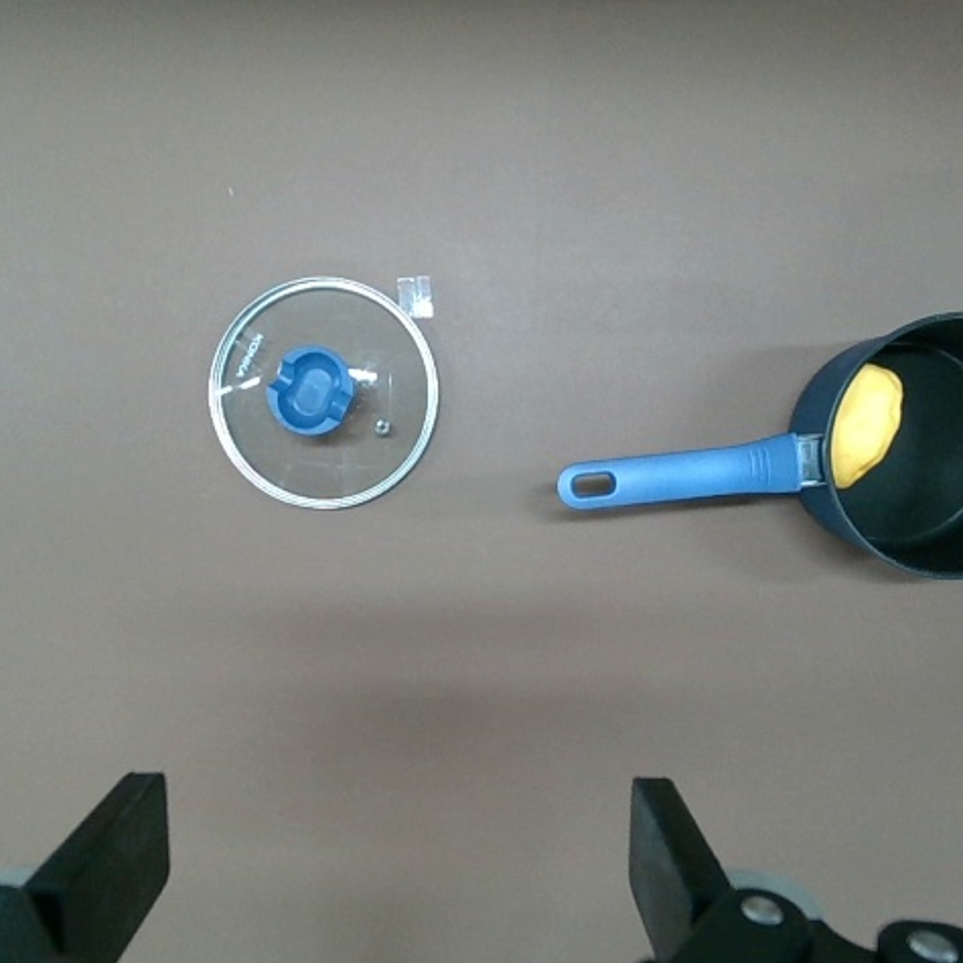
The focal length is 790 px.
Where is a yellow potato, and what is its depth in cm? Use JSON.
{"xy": [866, 424], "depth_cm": 52.8}
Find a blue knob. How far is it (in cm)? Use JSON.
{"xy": [313, 390], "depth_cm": 54.1}
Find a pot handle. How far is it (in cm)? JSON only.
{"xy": [767, 465], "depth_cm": 49.9}
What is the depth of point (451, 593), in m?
0.60
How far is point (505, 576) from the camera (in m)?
0.60
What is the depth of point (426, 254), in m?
0.58
